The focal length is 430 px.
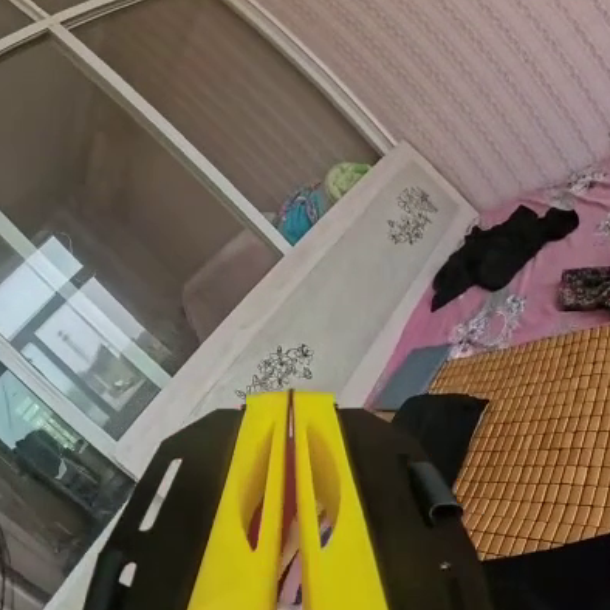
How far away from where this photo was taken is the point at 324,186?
1951 millimetres

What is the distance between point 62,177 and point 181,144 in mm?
428

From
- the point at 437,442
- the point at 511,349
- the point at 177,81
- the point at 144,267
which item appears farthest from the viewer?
the point at 177,81

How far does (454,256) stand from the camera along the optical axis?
5.475ft

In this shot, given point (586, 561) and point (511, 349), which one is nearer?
point (586, 561)

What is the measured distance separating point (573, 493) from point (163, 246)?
1333 mm

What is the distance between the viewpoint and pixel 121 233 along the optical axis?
53.34 inches

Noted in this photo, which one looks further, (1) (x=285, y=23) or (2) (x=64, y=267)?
(1) (x=285, y=23)

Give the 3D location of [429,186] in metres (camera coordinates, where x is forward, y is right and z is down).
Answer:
(1.999, 0.581, -0.569)

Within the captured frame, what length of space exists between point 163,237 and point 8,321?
1.878 feet

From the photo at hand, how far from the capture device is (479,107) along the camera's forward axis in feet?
5.846

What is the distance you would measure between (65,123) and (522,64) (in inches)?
68.38

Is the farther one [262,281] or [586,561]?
[262,281]

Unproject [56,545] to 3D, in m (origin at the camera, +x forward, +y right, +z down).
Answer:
(1.090, -0.796, 0.729)

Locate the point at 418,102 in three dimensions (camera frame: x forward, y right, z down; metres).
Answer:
(1.918, 0.524, -0.953)

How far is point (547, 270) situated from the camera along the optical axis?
1.286 metres

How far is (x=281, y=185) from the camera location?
1.886 meters

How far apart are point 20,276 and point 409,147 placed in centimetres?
174.9

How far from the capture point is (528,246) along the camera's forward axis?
4.777 ft

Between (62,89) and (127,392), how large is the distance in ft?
3.682

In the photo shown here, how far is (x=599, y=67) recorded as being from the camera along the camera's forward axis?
136.8cm

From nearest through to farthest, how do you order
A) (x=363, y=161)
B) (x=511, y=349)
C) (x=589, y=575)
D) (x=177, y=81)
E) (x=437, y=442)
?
(x=589, y=575), (x=437, y=442), (x=511, y=349), (x=177, y=81), (x=363, y=161)

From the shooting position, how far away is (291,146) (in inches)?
77.13
